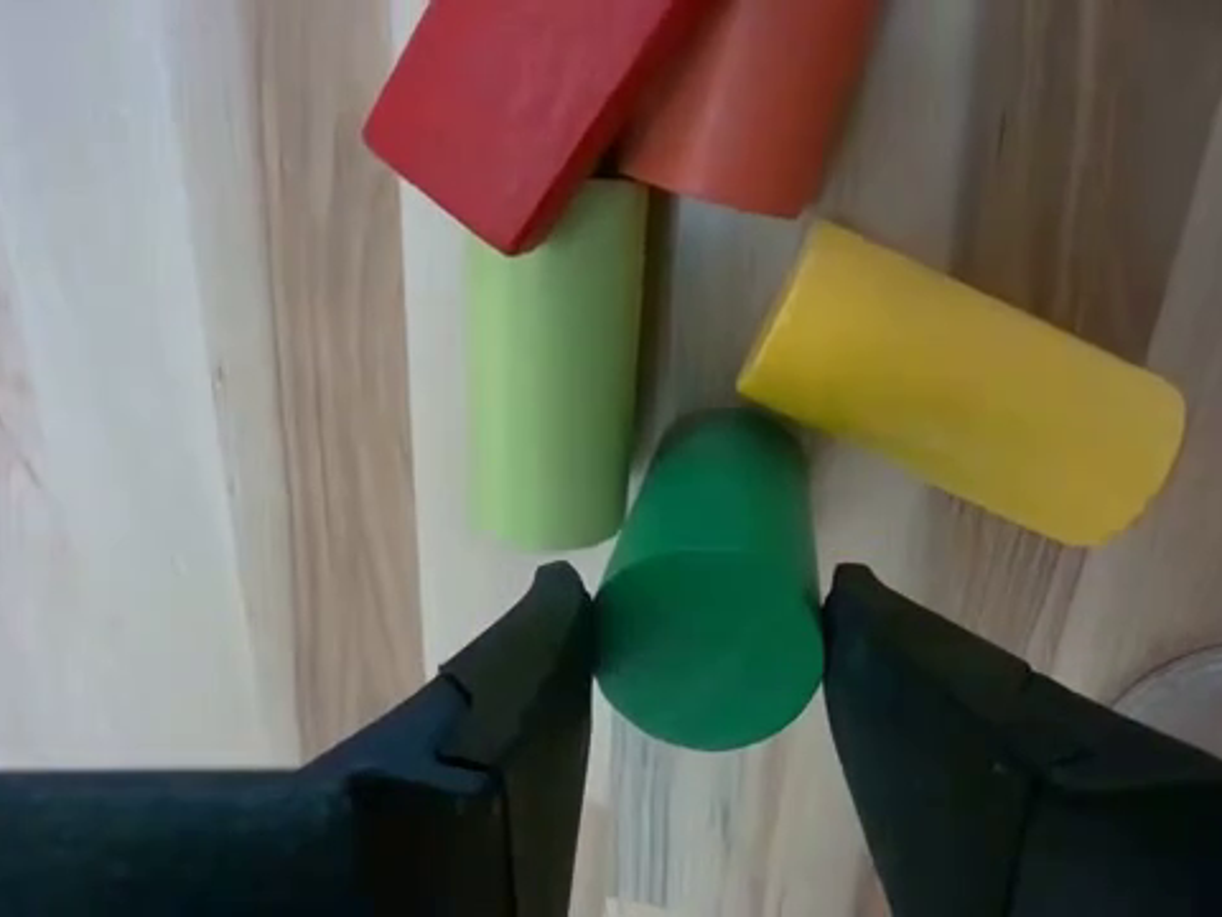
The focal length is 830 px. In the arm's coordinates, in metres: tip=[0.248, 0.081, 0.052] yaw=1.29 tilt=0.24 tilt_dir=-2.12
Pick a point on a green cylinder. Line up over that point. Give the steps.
Green cylinder: pixel (711, 612)
Going straight down, the gripper lands at: (702, 610)
Gap right in the picture ≈ 0.003 m
Gap up in the picture ≈ 0.005 m
Picture right, in the arm's axes = (cos(yaw), sin(yaw)) = (cos(1.29), sin(1.29)) = (0.277, 0.961)
Picture up, in the arm's axes = (-sin(yaw), cos(yaw)) = (-0.961, 0.277)
Move = gap right × picture right + gap up × picture up = 0.003 × (0.277, 0.961) + 0.005 × (-0.961, 0.277) = (-0.004, 0.004) m
Goal = tip + move = (0.248, 0.081) + (-0.004, 0.004) = (0.244, 0.085) m
Distance to move = √((-0.004)² + 0.004²) = 0.006 m
Lined up before the move (within 0.02 m)? 0.006 < 0.02, so yes
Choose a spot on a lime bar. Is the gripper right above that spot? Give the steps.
Lime bar: pixel (551, 357)
Going straight down, the gripper lands at: (702, 610)
Gap right in the picture ≈ -0.026 m
Gap up in the picture ≈ 0.030 m
Picture right, in the arm's axes = (cos(yaw), sin(yaw)) = (cos(1.29), sin(1.29)) = (0.277, 0.961)
Picture up, in the arm's axes = (-sin(yaw), cos(yaw)) = (-0.961, 0.277)
Move = gap right × picture right + gap up × picture up = -0.026 × (0.277, 0.961) + 0.030 × (-0.961, 0.277) = (-0.036, -0.017) m
Goal = tip + move = (0.248, 0.081) + (-0.036, -0.017) = (0.212, 0.064) m
Distance to move = √((-0.036)² + (-0.017)²) = 0.040 m
Lined up (within 0.02 m)? 0.040 ≥ 0.02, so no
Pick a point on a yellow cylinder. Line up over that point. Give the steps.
Yellow cylinder: pixel (963, 383)
Going straight down, the gripper lands at: (702, 610)
Gap right in the picture ≈ 0.033 m
Gap up in the picture ≈ 0.028 m
Picture right, in the arm's axes = (cos(yaw), sin(yaw)) = (cos(1.29), sin(1.29)) = (0.277, 0.961)
Picture up, in the arm's axes = (-sin(yaw), cos(yaw)) = (-0.961, 0.277)
Move = gap right × picture right + gap up × picture up = 0.033 × (0.277, 0.961) + 0.028 × (-0.961, 0.277) = (-0.018, 0.039) m
Goal = tip + move = (0.248, 0.081) + (-0.018, 0.039) = (0.230, 0.120) m
Distance to move = √((-0.018)² + 0.039²) = 0.043 m
Lined up before the move (within 0.02 m)? 0.043 ≥ 0.02, so no
